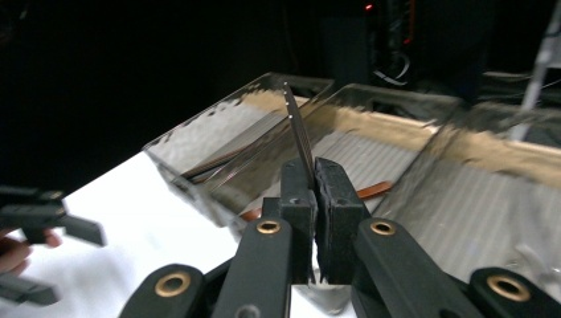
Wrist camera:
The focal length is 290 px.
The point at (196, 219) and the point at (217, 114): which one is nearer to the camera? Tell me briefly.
Pretty sure it's the point at (196, 219).
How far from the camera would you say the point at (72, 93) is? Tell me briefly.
Depth: 733 mm.
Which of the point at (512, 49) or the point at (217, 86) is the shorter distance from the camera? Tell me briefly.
That's the point at (217, 86).
